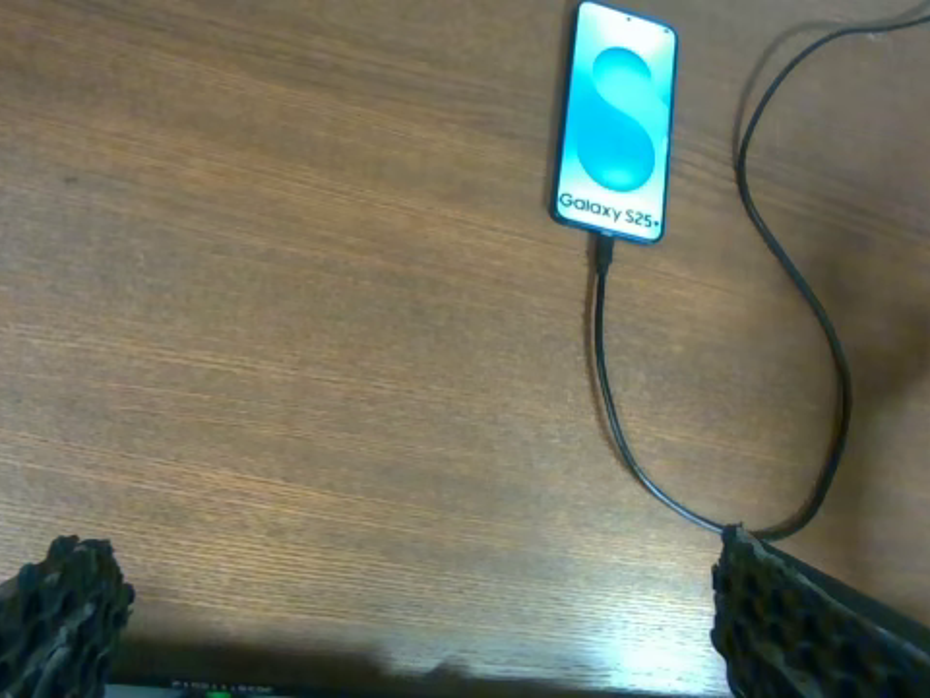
[request] how much to nudge the hand left or right for the phone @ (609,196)
A) right 115 mm B) left 115 mm
[reply] A) right 115 mm
[request] Would moving the gripper 740 mm in its pointing direction leave it still before the phone?
A) No B) Yes
[reply] A) No
